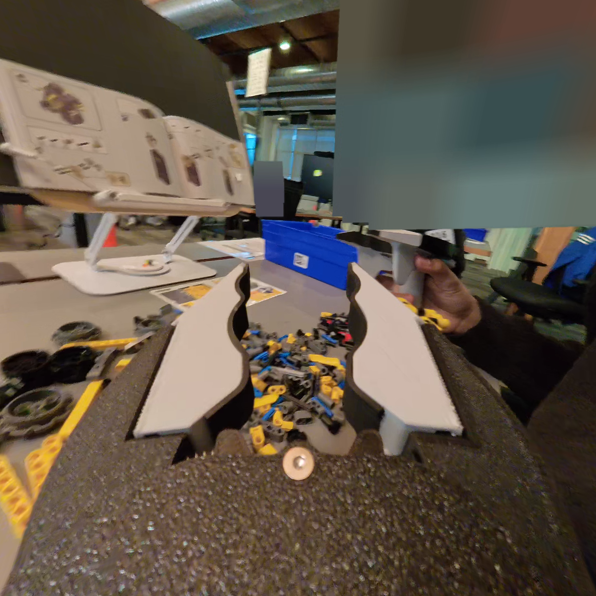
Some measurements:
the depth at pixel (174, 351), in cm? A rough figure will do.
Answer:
8 centimeters
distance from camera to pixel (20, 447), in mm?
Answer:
174 millimeters
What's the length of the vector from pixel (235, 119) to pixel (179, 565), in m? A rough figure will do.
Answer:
0.66 meters
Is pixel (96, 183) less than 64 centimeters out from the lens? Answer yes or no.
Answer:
yes
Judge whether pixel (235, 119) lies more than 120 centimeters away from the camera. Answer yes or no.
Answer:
no
